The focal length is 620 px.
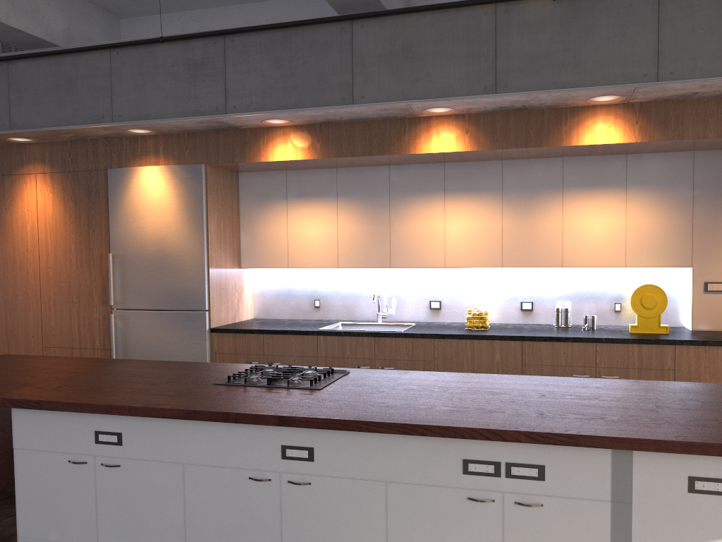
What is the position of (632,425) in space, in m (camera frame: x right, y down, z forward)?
(1.01, 0.58, 2.56)

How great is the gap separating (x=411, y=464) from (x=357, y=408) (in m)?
0.36

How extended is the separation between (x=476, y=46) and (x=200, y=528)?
11.0 feet

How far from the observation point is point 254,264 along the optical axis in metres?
5.83

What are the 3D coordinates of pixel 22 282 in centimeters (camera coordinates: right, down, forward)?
(-343, -2, 586)

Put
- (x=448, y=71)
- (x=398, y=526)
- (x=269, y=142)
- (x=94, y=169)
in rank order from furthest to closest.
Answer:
(x=94, y=169)
(x=269, y=142)
(x=448, y=71)
(x=398, y=526)

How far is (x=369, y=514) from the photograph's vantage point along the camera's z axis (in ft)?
9.28

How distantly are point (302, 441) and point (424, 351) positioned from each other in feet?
6.95

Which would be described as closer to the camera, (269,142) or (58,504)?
(58,504)

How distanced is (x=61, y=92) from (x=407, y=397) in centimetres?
398

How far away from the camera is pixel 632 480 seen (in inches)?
99.4

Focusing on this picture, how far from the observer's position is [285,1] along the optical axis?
5.62 m

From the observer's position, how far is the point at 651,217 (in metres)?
4.91

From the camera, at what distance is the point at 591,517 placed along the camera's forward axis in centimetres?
257

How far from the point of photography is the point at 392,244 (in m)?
5.47

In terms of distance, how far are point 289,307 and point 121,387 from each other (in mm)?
2671

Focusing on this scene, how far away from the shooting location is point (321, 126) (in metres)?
5.01

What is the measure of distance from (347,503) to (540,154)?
3.22 metres

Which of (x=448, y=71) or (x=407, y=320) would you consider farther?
(x=407, y=320)

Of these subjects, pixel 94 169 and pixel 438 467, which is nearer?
pixel 438 467

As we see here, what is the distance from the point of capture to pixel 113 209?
5509 millimetres

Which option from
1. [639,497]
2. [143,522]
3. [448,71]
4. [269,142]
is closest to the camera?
[639,497]

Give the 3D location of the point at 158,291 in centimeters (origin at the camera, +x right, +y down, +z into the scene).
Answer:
(-198, 6, 541)
